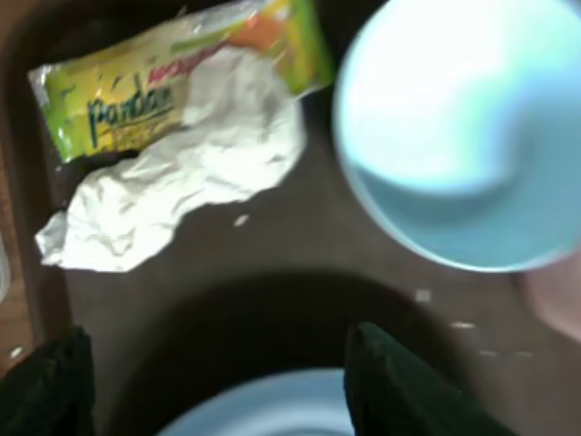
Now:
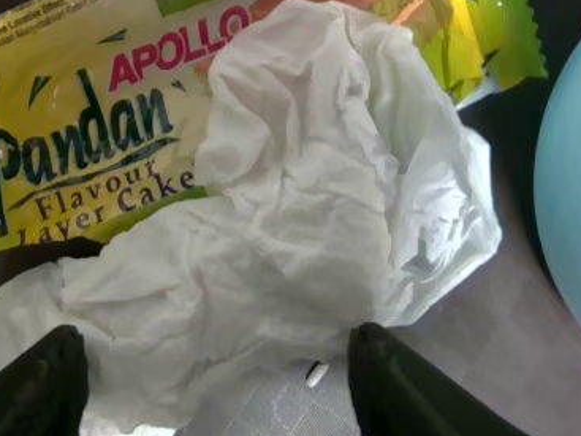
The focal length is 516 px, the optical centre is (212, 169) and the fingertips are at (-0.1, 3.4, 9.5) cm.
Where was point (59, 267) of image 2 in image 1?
[119, 162]
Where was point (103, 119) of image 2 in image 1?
[143, 97]
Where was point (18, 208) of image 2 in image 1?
[102, 135]
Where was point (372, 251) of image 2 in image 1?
[253, 152]
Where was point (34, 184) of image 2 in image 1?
[110, 125]
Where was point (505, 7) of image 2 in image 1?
[318, 54]
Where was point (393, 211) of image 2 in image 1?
[265, 135]
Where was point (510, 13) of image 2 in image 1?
[320, 57]
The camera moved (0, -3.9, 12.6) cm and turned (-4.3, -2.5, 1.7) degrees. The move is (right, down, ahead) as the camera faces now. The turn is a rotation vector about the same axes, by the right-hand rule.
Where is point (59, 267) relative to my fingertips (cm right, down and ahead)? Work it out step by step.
In image 1: (119, 162)
Lens distortion: small
Without the rotation = (119, 162) rotated by (4.3, 2.5, -1.7) degrees = (141, 126)
Disparity in y = 126 - 267 = -141 px
Pixels from centre = 126 - 169 = -43 px
Depth = (focal length · move down - pixels from centre · move ahead) / disparity = (516 · (-3.9) - (-43) · 12.6) / (-141) = (-2012.4 - (-541.8)) / (-141) = -1470.6 / (-141) = 10.4 cm
Right of the camera = (x - centre x) · depth / focal length = (59 - 212) · 10.4 / 516 = -3.1 cm
Down from the camera = (y - centre y) · depth / focal length = (267 - 169) · 10.4 / 516 = 2.0 cm
Offset = (right, down, depth) - fingertips = (-3.1, 2.0, 10.4) - (-0.1, 3.4, 9.5) = (-3.0, -1.4, 0.9) cm
Between the fingers? maybe
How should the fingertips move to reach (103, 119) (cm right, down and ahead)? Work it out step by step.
In image 1: (143, 97)
Lens distortion: small
Without the rotation = (143, 97) rotated by (4.3, 2.5, -1.7) degrees = (162, 59)
Disparity in y = 59 - 119 = -60 px
Pixels from centre = 59 - 169 = -110 px
Depth = (focal length · move down - pixels from centre · move ahead) / disparity = (516 · (-3.9) - (-110) · 12.6) / (-60) = (-2012.4 - (-1386)) / (-60) = -626.4 / (-60) = 10.4 cm
Right of the camera = (x - centre x) · depth / focal length = (103 - 212) · 10.4 / 516 = -2.2 cm
Down from the camera = (y - centre y) · depth / focal length = (119 - 169) · 10.4 / 516 = -1.0 cm
Offset = (right, down, depth) - fingertips = (-2.2, -1.0, 10.4) - (-0.1, 3.4, 9.5) = (-2.1, -4.4, 0.9) cm
Between the fingers? no
